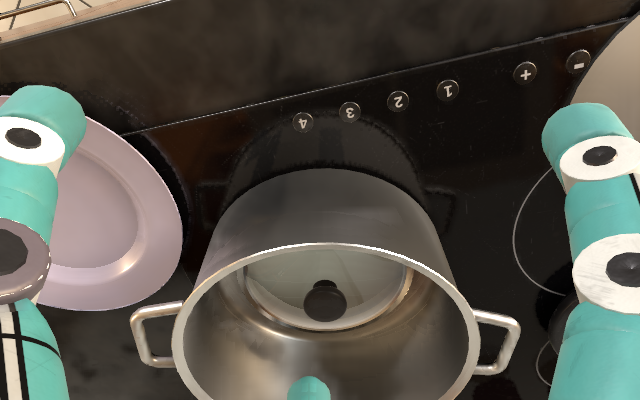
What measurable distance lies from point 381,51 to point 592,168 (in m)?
0.278

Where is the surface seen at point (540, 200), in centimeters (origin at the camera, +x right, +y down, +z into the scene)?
(20.7, 0.0, 40.2)

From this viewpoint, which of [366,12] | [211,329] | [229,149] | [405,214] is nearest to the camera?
[366,12]

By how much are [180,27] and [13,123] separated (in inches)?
10.87

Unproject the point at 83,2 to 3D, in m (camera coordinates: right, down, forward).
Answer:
(-0.637, -0.532, 1.153)

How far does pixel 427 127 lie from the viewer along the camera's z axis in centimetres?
36.3

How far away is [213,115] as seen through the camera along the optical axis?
0.358 metres

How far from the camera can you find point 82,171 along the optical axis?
0.388 m

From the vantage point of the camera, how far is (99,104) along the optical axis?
35.9 centimetres

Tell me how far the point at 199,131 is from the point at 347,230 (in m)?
0.160

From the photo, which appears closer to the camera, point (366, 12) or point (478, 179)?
point (366, 12)

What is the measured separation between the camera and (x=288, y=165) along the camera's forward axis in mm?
383

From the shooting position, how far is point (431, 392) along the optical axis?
1.282 feet

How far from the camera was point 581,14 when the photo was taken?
31.9cm

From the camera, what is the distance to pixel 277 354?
47.4 centimetres

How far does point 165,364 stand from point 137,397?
0.271 meters

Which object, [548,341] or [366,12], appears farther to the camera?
[548,341]

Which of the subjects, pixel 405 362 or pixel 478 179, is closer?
pixel 478 179

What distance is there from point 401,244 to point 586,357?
10.03 inches

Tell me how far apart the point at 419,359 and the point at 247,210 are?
229mm

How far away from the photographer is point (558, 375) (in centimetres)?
5.7

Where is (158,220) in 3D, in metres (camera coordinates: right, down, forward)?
(-0.152, 0.019, 0.402)

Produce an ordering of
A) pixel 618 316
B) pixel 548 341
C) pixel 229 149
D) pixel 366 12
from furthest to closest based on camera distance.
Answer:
1. pixel 548 341
2. pixel 229 149
3. pixel 366 12
4. pixel 618 316
